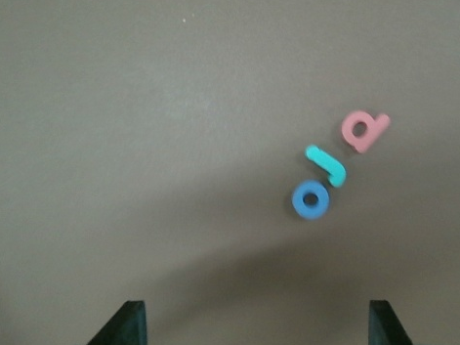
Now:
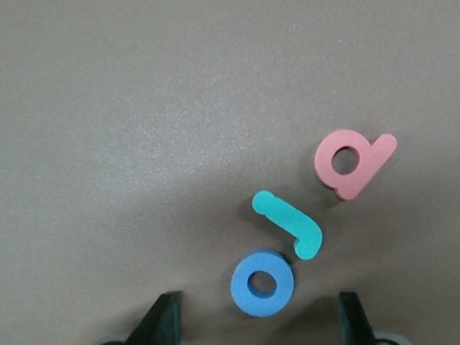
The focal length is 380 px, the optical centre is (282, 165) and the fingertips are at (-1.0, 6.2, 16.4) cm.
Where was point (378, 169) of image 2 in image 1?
[379, 135]
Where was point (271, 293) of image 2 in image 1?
[316, 205]
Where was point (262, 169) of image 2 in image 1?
[309, 132]
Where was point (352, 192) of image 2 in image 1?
[363, 148]
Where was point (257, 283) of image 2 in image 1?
[307, 200]
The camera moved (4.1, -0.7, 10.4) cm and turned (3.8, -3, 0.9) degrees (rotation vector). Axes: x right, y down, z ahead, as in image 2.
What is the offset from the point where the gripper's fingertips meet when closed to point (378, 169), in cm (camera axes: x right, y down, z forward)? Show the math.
Match in image 1: (379, 135)
Lens distortion: small
Corrected for the turn = (379, 135) rotated by (-3.8, 3, -0.9) degrees = (400, 158)
Disparity in x = 400 − 378 = 22 px
Pixels from centre = 400 − 282 = 118 px
Depth = (focal length × move right − pixels from centre × move ahead) / disparity = (380 × 4.1 − 118 × 10.4) / 22 = (1558 − 1227.2) / 22 = 330.8 / 22 = 15.0 cm
Right of the camera = (x − centre x) × depth / focal length = (378 − 282) × 15.0 / 380 = 3.8 cm
Down from the camera = (y − centre y) × depth / focal length = (169 − 165) × 15.0 / 380 = 0.2 cm
Offset = (right, down, depth) − fingertips = (3.8, 0.2, 15.0) − (-1.0, 6.2, 16.4) = (4.8, -6.0, -1.4) cm
Between the fingers? no
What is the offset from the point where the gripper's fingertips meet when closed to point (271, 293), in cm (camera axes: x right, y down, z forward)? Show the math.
Match in image 1: (316, 205)
Lens distortion: small
Corrected for the turn = (316, 205) rotated by (-3.8, 3, -0.9) degrees = (337, 230)
Disparity in x = 337 − 271 = 66 px
Pixels from centre = 337 − 282 = 55 px
Depth = (focal length × move right − pixels from centre × move ahead) / disparity = (380 × 4.1 − 55 × 10.4) / 66 = (1558 − 572) / 66 = 986 / 66 = 14.9 cm
Right of the camera = (x − centre x) × depth / focal length = (271 − 282) × 14.9 / 380 = -0.4 cm
Down from the camera = (y − centre y) × depth / focal length = (293 − 165) × 14.9 / 380 = 5.0 cm
Offset = (right, down, depth) − fingertips = (-0.4, 5.0, 14.9) − (-1.0, 6.2, 16.4) = (0.6, -1.2, -1.5) cm
Between the fingers? maybe
